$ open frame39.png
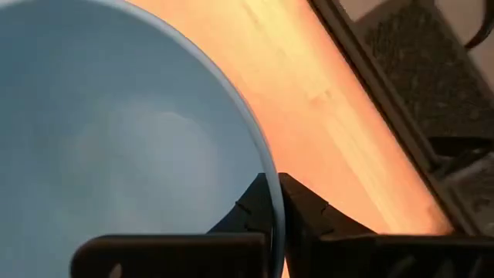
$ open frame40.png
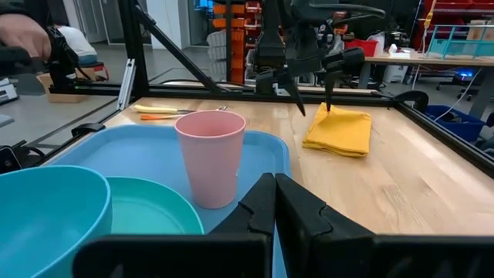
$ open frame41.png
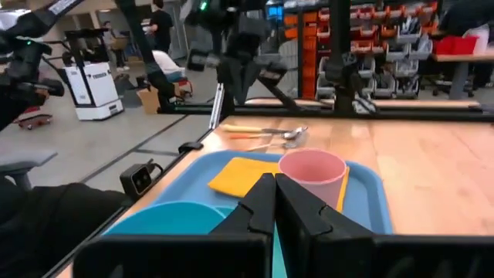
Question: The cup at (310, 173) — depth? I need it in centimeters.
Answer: 25.2 cm

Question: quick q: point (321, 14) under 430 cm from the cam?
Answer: yes

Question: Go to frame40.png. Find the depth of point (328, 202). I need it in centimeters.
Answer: 33.0 cm

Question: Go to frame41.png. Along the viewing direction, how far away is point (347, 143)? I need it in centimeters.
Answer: 55.5 cm

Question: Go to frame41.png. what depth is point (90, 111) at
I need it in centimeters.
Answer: 301.5 cm

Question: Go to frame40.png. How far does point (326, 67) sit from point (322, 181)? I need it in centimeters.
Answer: 19.1 cm

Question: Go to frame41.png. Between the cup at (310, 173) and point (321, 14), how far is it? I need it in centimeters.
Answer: 215.0 cm

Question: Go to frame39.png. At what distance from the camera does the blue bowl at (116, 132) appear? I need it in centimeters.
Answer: 14.6 cm

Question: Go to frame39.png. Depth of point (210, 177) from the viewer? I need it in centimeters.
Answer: 14.3 cm

